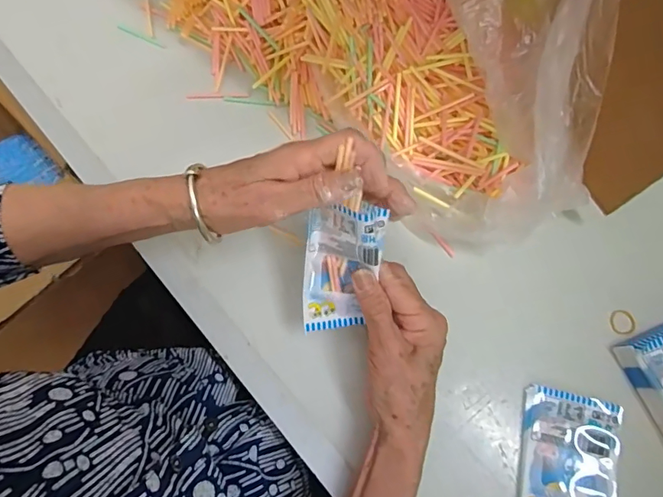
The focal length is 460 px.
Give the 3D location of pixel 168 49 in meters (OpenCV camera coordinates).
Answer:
(-0.173, -0.211, 0.489)

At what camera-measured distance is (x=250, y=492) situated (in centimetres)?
38.6

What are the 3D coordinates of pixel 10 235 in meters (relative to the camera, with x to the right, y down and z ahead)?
(-0.218, -0.009, 0.312)

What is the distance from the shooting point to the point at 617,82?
30.3cm

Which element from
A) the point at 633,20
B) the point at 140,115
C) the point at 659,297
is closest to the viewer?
the point at 633,20

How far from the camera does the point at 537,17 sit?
13.34 inches

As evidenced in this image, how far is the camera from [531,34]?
1.109 feet

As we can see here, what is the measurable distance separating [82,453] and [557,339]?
0.368 meters

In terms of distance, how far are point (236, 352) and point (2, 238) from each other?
0.619 feet

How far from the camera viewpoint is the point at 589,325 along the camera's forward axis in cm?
39.7

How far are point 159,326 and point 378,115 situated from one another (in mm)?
344

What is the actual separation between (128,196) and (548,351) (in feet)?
1.168

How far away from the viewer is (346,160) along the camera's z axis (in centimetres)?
29.9

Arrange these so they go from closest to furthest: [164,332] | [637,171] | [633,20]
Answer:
[633,20]
[637,171]
[164,332]

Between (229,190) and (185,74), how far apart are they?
0.256 metres

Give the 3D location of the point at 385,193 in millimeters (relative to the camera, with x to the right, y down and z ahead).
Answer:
(38, -38, 322)

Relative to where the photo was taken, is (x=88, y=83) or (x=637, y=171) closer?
(x=637, y=171)

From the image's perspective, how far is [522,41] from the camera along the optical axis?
33.8 centimetres

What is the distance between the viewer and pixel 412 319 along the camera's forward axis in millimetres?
316

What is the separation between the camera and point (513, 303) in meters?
0.428

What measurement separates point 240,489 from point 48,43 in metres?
0.491

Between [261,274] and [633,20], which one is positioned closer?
[633,20]
